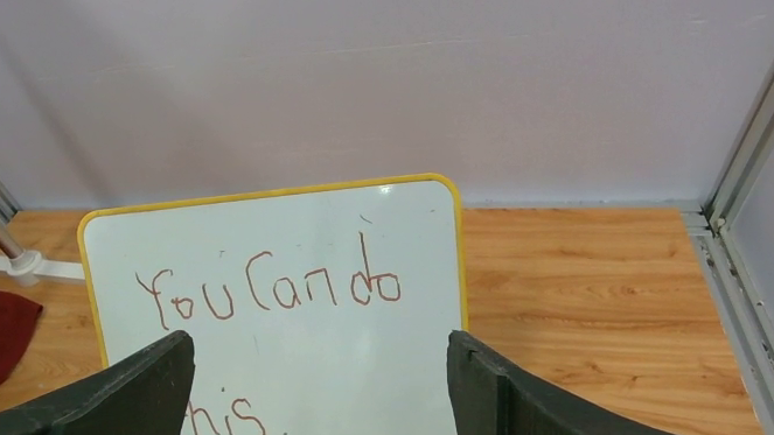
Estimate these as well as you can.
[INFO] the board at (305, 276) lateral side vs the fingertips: left
